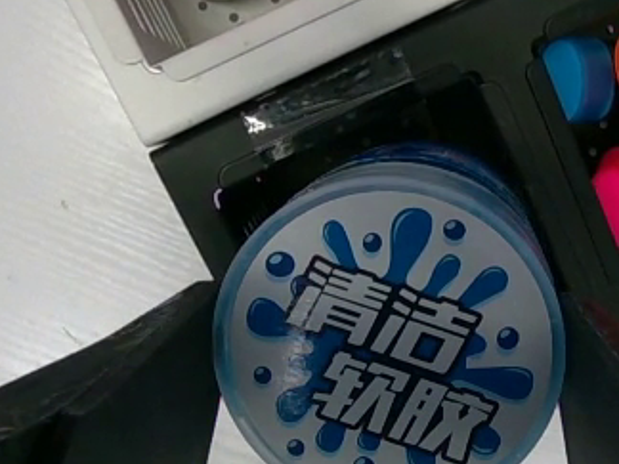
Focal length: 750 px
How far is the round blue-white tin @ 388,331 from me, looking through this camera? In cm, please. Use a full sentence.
In this image, the depth of the round blue-white tin @ 388,331 is roughly 13.3 cm.
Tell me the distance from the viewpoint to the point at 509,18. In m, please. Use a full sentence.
The range from the camera to the point at 509,18 is 0.190 m.
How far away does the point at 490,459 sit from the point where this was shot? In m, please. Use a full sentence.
The point at 490,459 sits 0.133 m from the camera.
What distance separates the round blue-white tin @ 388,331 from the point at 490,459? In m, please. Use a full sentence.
The straight-line distance between the round blue-white tin @ 388,331 and the point at 490,459 is 0.030 m.
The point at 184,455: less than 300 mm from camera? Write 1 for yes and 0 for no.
1
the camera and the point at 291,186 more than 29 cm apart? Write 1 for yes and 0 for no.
0
